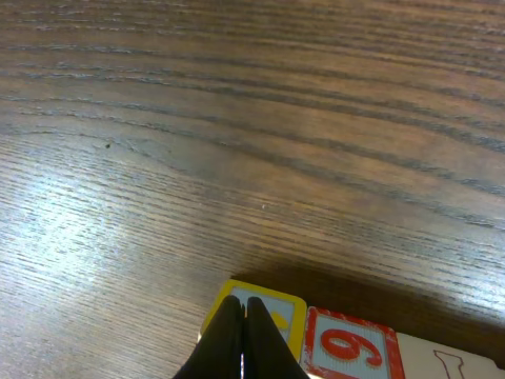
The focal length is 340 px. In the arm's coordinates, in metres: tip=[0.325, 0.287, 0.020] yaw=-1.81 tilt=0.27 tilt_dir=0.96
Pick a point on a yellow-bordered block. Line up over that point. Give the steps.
Yellow-bordered block: at (287, 306)
Going straight down, the gripper lands at: (261, 263)
Offset right in the image ≈ 0.011 m
Offset up in the image ≈ -0.011 m
Image right, in the arm's axes = (cos(yaw), sin(yaw)) = (cos(-1.81), sin(-1.81)) = (-0.237, -0.972)
Image up, in the arm's axes = (-sin(yaw), cos(yaw)) = (0.972, -0.237)
Move = offset right * image right + offset up * image up = 0.011 * (-0.237, -0.972) + (-0.011) * (0.972, -0.237) = (-0.013, -0.008) m
New position = tip + move = (0.325, 0.287) + (-0.013, -0.008) = (0.312, 0.279) m
Length of the move = sqrt((-0.013)^2 + (-0.008)^2) = 0.015 m
Lined up before moving (within 0.02 m)? 0.015 < 0.02, so yes
